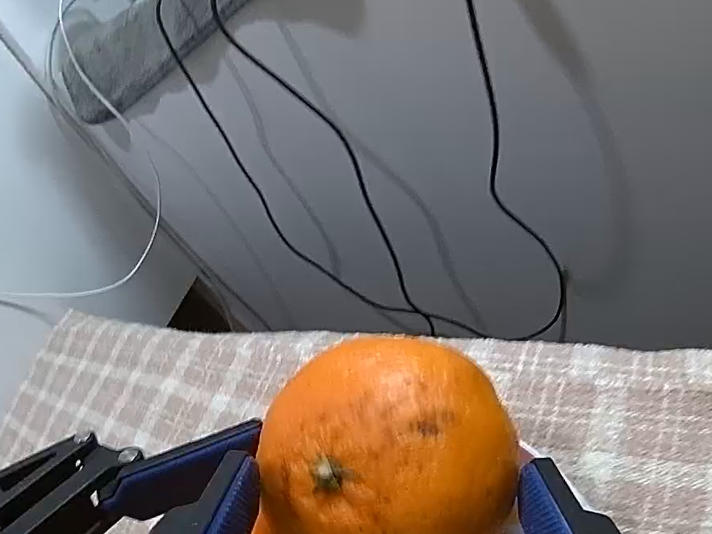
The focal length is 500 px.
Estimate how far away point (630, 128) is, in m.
0.269
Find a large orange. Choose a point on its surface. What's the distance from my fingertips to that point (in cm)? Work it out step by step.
Where the fingertips would meet: pixel (387, 473), depth: about 12.9 cm
Large orange: pixel (390, 444), depth: about 10.6 cm
Ahead = object depth - fingertip depth = 10.6 - 12.9 = -2.3 cm
Right of the fingertips: about 0.0 cm
Down from the fingertips: about -1.3 cm
Straight-line distance = sqrt(ahead^2 + right^2 + down^2) = sqrt((-2.3)^2 + 0.0^2 + (-1.3)^2) = 2.6 cm
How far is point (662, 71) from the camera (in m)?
0.226
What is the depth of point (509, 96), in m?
0.286
